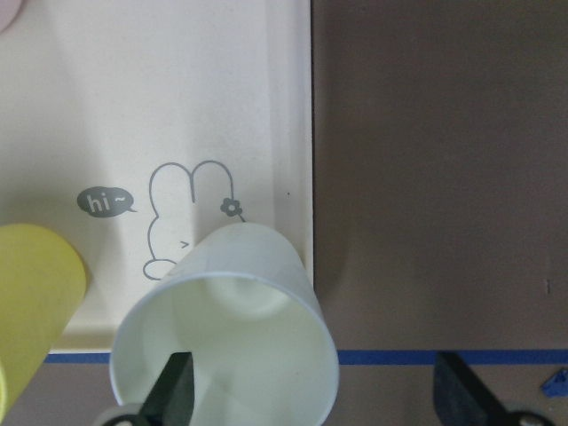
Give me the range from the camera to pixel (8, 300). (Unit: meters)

Around 0.151 meters.

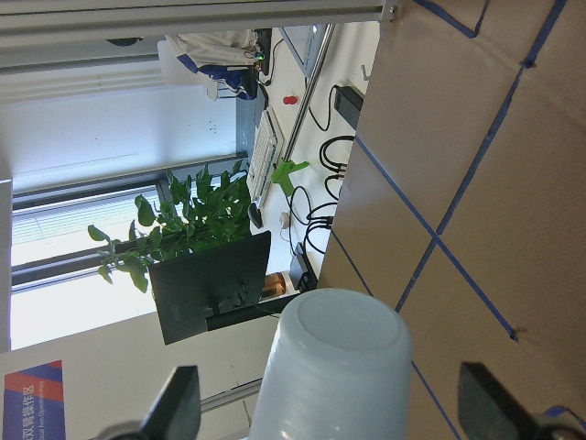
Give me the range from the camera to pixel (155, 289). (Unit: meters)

Around 1.061 meters.

